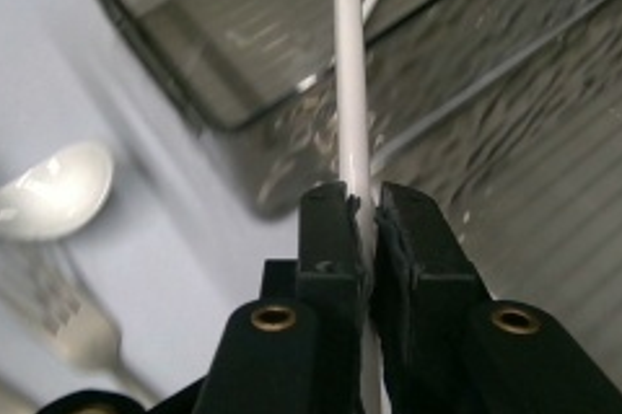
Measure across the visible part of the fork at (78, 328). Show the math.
Real size ≈ 2.5 cm
Edges: (55, 352), (101, 306)
Size in pixels = √((101 − 55)² + (352 − 306)²) = 65 px
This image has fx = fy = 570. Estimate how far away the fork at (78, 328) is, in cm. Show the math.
Distance = focal length × real size ÷ size in pixels = 570 × 2.5 ÷ 65 = 21.9 cm
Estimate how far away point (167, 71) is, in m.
0.188
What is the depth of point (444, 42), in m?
0.210
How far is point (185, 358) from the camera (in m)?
0.219
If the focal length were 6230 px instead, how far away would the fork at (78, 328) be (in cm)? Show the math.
Distance = focal length × real size ÷ size in pixels = 6230 × 2.5 ÷ 65 = 239.6 cm
